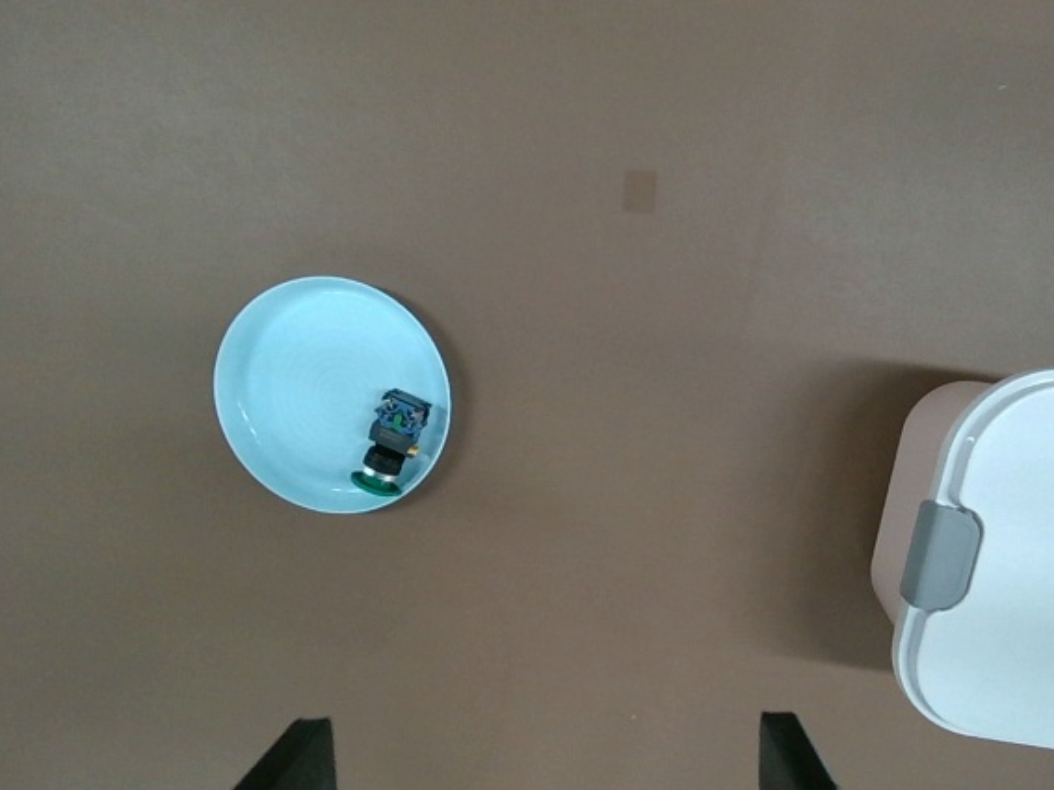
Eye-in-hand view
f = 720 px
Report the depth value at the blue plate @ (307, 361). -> Around 56.1 cm.
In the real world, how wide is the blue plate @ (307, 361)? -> Around 18.4 cm.
